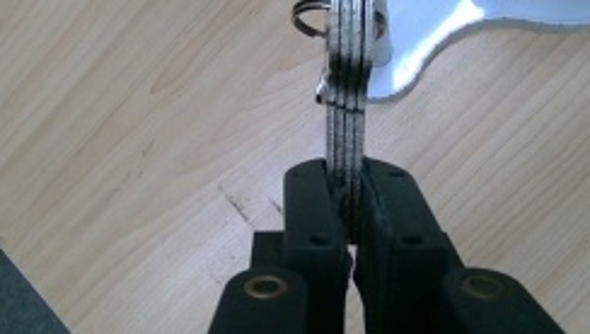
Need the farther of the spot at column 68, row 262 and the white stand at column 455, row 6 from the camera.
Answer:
It's the spot at column 68, row 262.
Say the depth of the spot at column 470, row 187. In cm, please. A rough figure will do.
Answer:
31 centimeters.
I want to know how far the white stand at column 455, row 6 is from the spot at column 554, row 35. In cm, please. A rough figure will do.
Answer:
Just about 6 centimeters.
